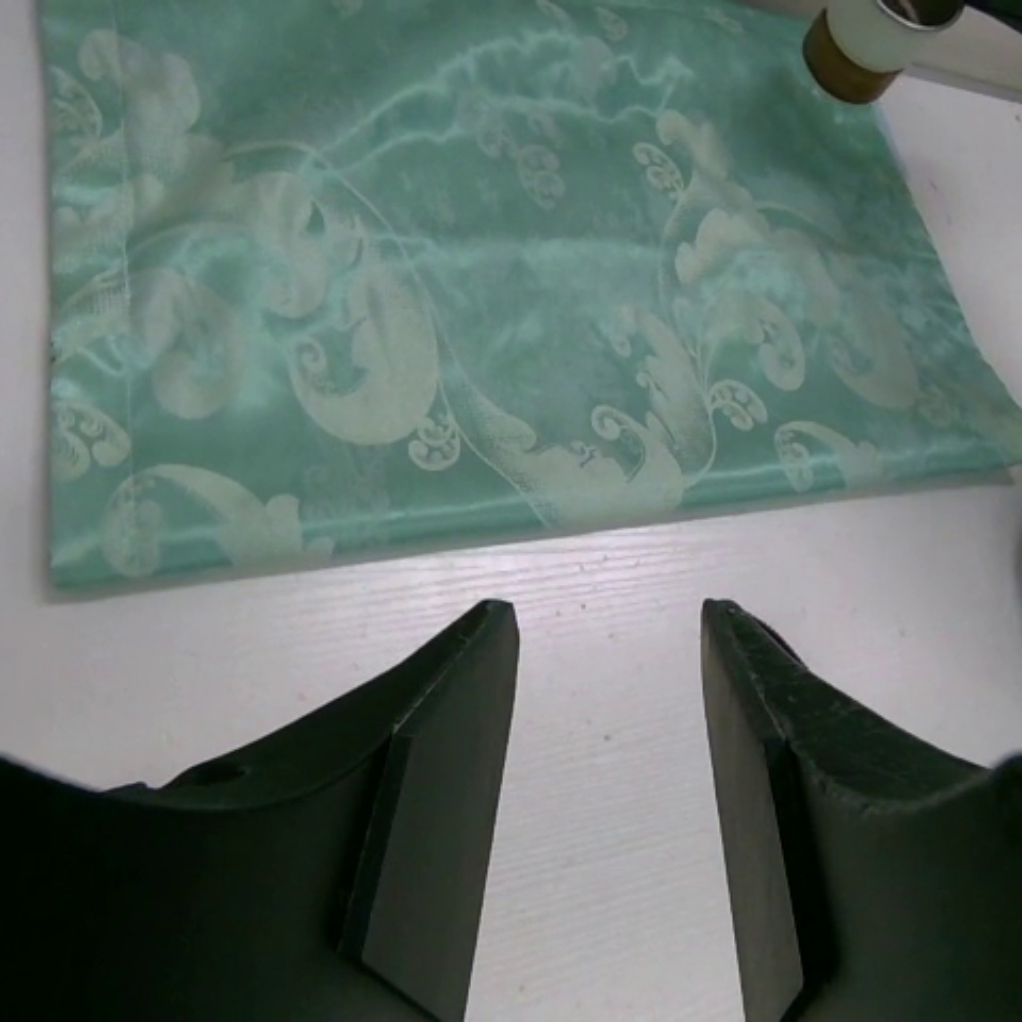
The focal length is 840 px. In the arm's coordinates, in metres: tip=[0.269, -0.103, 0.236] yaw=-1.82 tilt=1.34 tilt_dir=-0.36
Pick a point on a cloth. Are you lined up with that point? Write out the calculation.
Cloth: pixel (420, 271)
Spot straight below the gripper: (397, 775)
Offset right in the image ≈ -0.017 m, ignoring height (the point only appears right of the landing spot because of the viewpoint)
Offset up in the image ≈ 0.248 m
Image right, in the arm's axes = (cos(yaw), sin(yaw)) = (cos(-1.82), sin(-1.82)) = (-0.247, -0.969)
Image up, in the arm's axes = (-sin(yaw), cos(yaw)) = (0.969, -0.247)
Move = offset right × image right + offset up × image up = -0.017 × (-0.247, -0.969) + 0.248 × (0.969, -0.247) = (0.245, -0.045) m
New position = tip + move = (0.269, -0.103) + (0.245, -0.045) = (0.514, -0.148) m
Length of the move = √(0.245² + (-0.045)²) = 0.249 m
Lined up (within 0.02 m)? 0.249 ≥ 0.02, so no
